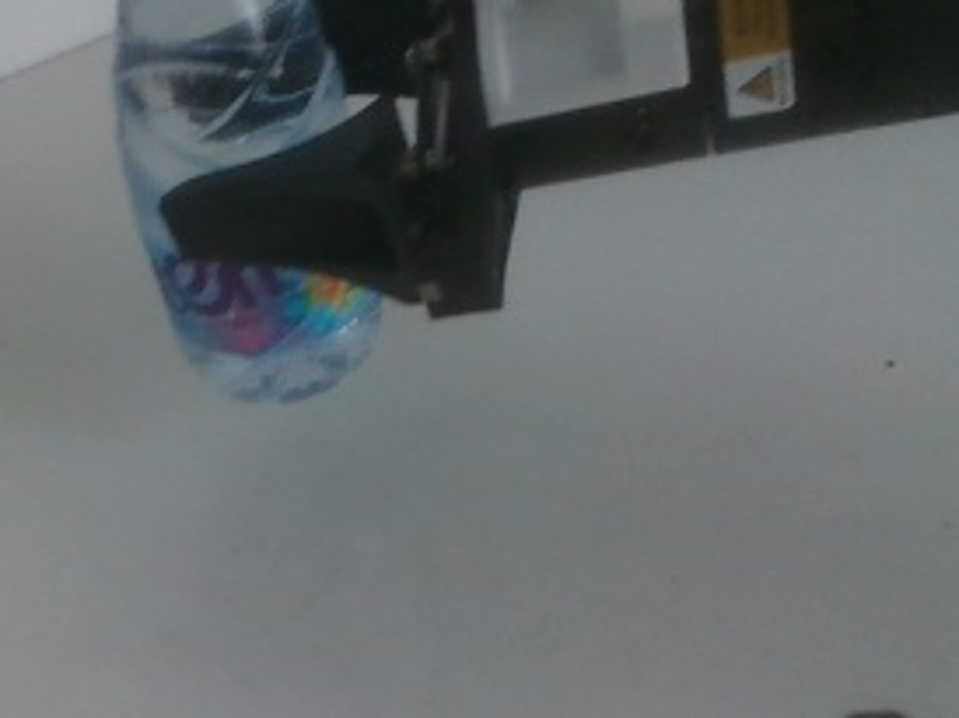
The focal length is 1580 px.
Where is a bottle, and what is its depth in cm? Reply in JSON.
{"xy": [225, 71], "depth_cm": 39.2}
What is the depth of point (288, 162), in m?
0.40
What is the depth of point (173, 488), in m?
0.53
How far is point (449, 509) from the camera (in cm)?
50.8
